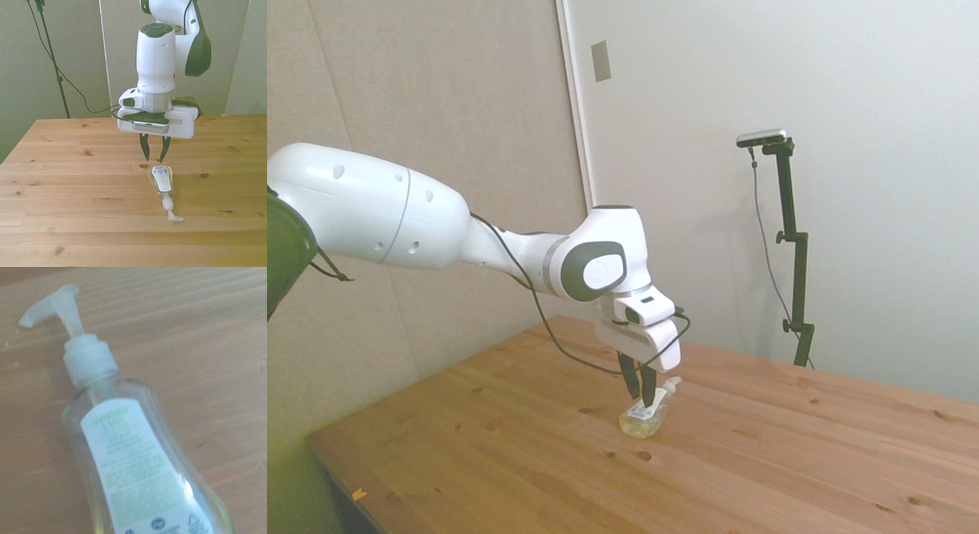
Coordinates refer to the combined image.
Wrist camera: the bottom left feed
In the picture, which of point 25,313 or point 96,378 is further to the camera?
point 25,313

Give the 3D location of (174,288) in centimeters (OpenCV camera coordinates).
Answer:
(2.6, -7.1, 21.7)

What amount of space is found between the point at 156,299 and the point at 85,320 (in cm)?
4.7

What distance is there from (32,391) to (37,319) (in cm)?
4.5

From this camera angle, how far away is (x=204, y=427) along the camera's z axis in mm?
209

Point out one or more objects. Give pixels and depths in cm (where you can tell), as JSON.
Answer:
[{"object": "sanitizer", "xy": [137, 468]}, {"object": "nozzle", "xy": [53, 310], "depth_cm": 21.7}]

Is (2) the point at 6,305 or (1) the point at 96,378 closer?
(1) the point at 96,378

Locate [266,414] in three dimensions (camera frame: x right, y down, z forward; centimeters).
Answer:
(8.2, 0.9, 20.9)

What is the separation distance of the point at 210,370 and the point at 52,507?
0.417ft

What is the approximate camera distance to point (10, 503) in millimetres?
208

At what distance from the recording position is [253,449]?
20.7cm

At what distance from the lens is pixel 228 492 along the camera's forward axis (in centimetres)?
20.6

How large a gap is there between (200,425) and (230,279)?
0.311 feet

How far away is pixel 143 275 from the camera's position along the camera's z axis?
0.717ft

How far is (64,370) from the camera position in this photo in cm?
21.4

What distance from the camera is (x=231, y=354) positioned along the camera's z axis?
213mm

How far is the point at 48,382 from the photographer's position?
0.214 metres
